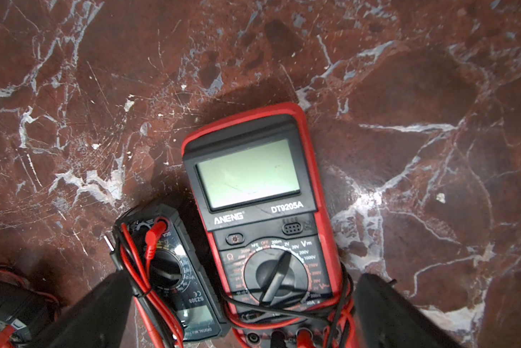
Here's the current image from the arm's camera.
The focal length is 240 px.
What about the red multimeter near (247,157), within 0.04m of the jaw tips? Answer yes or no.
no
